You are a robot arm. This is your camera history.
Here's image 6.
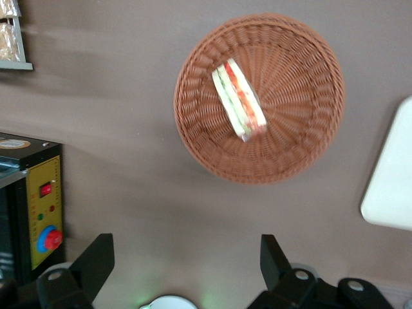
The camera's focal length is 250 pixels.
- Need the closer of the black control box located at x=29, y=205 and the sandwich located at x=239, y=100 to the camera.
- the sandwich
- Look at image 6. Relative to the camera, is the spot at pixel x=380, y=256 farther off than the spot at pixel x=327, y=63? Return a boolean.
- true
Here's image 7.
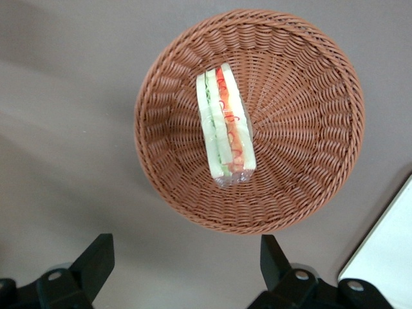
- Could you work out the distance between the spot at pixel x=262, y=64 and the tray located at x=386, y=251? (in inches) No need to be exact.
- 15 in
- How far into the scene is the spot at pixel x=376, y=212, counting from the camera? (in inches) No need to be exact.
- 16 in
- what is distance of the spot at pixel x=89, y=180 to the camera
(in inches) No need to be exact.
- 16 in
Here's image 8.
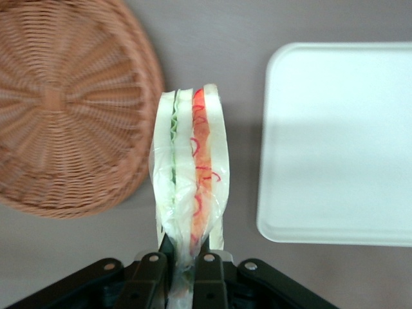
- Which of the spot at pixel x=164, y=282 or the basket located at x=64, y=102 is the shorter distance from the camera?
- the spot at pixel x=164, y=282
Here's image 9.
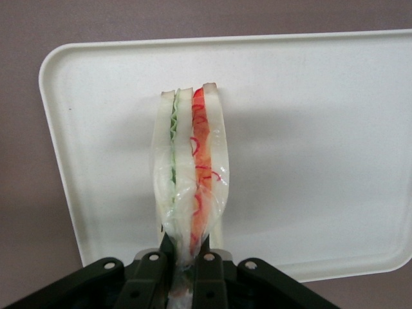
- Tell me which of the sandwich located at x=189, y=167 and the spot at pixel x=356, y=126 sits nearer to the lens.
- the sandwich located at x=189, y=167
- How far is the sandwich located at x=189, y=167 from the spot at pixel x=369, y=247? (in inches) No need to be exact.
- 11 in
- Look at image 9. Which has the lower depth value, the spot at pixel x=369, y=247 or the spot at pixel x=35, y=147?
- the spot at pixel x=35, y=147
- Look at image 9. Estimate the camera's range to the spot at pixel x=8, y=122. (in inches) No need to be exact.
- 9 in
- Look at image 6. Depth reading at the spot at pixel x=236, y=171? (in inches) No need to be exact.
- 19 in
